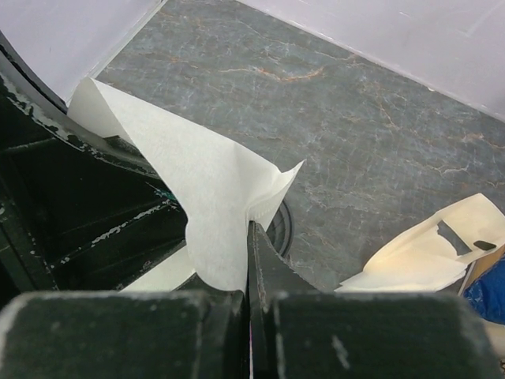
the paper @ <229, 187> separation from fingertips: 3.2 cm
